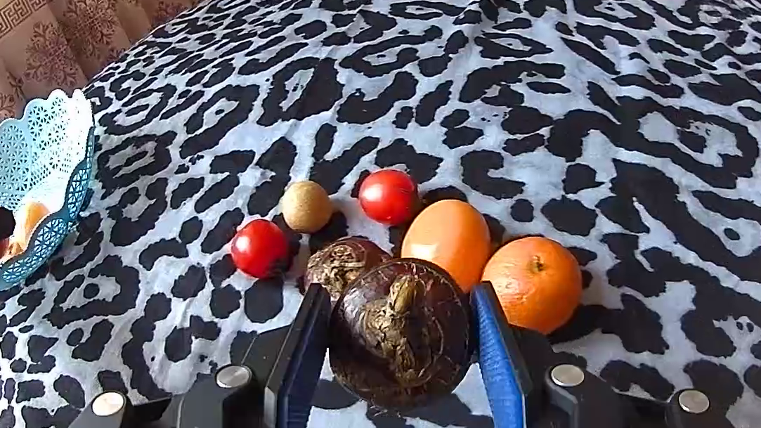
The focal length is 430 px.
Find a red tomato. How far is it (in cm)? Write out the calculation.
Location: (386, 193)
Endpoints: (358, 197), (417, 197)
Span in pixels = 417 − 358 = 59 px
Physical span ≈ 2.9 cm
Depth = focal length × physical span / span in pixels = 430 × 2.9 / 59 = 21.1 cm
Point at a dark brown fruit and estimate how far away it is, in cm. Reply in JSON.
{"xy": [402, 346], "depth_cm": 9.8}
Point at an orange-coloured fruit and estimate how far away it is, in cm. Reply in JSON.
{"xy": [535, 276], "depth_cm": 14.8}
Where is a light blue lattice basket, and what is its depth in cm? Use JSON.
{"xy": [38, 155], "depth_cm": 32.1}
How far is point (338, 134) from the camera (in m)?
0.274
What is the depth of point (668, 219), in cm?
18.1
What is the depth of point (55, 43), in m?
0.586
